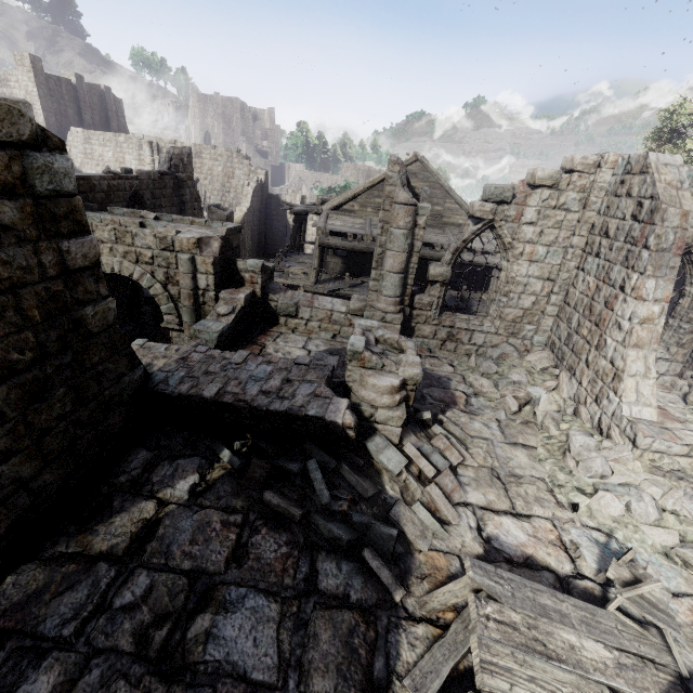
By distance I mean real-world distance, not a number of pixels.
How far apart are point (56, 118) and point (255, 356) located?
41789 millimetres

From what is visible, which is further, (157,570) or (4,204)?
(157,570)

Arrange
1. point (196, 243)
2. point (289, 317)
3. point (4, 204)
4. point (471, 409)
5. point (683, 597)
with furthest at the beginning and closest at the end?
point (289, 317)
point (196, 243)
point (471, 409)
point (683, 597)
point (4, 204)

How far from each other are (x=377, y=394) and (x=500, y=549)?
2932 mm

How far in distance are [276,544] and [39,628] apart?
8.49ft

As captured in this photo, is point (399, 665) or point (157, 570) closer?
point (399, 665)

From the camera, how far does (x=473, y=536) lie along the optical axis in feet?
17.4

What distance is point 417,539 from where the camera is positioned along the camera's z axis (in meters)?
5.04

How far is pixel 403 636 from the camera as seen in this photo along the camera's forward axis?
4008mm

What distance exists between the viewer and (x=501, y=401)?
8.59 m

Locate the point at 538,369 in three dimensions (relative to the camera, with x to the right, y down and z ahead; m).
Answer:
(5.29, 0.64, 9.54)

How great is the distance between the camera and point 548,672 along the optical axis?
3.29 meters

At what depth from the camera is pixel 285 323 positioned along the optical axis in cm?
1173

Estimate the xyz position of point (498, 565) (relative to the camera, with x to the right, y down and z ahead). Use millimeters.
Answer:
(2170, 3127, 4941)

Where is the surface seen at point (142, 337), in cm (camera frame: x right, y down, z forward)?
(-846, -38, 1437)

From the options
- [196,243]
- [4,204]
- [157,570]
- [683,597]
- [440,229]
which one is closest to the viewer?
[4,204]

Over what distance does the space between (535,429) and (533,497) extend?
233 cm

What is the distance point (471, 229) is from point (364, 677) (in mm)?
9996

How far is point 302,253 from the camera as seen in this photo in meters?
22.9

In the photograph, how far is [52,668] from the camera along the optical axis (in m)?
3.44

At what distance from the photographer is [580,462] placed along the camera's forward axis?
6602 millimetres

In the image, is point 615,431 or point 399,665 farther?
point 615,431

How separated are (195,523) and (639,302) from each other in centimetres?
926
